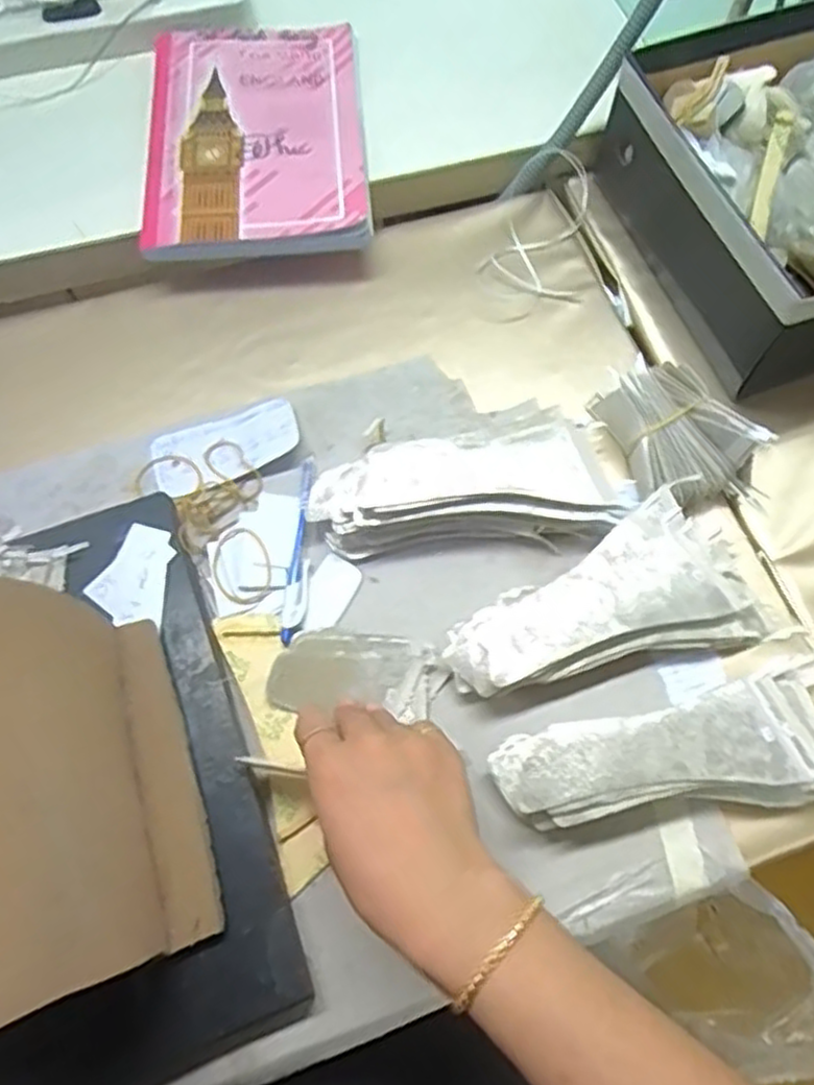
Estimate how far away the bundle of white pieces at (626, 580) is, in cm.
46.8
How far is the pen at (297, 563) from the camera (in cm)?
49.7
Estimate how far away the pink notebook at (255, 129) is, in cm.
62.2
